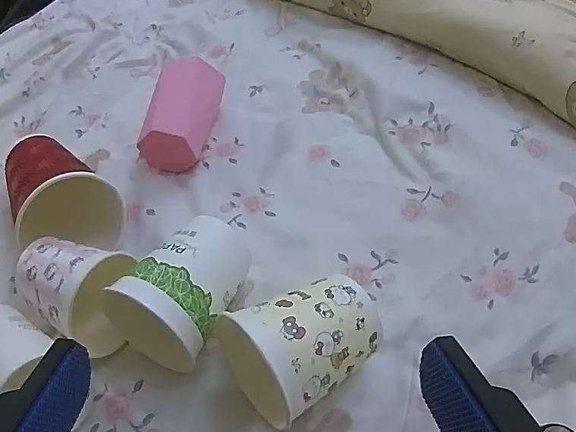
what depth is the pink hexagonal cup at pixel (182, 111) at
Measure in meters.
Approx. 0.382 meters.

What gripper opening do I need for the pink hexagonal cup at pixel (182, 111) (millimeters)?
Approx. 58 millimeters.

